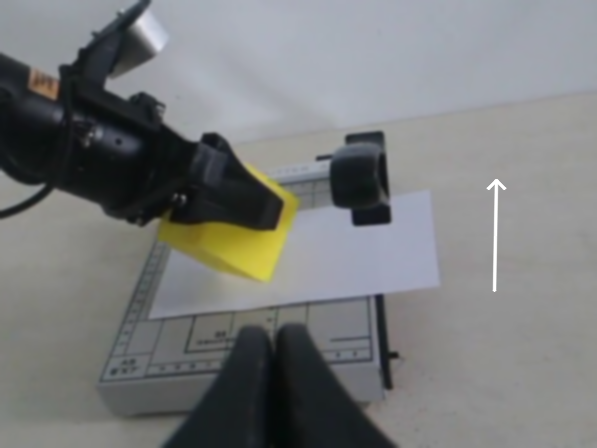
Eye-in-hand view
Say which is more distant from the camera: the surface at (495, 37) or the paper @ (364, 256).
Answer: The surface at (495, 37)
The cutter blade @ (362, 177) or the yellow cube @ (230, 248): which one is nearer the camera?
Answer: The cutter blade
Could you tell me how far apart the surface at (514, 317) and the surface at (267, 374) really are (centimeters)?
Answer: Roughly 35.3 cm
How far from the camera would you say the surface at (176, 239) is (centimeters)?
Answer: Roughly 38.3 cm
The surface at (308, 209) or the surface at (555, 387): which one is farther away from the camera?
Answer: The surface at (308, 209)
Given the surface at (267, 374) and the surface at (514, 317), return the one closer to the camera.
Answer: The surface at (267, 374)
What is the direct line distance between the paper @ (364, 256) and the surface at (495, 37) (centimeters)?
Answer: Roughly 30.5 cm
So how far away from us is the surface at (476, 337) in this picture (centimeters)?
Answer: Roughly 40.8 cm
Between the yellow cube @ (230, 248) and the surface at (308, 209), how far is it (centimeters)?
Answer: Roughly 12.6 cm
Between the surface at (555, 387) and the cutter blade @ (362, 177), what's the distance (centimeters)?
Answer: Roughly 22.2 cm
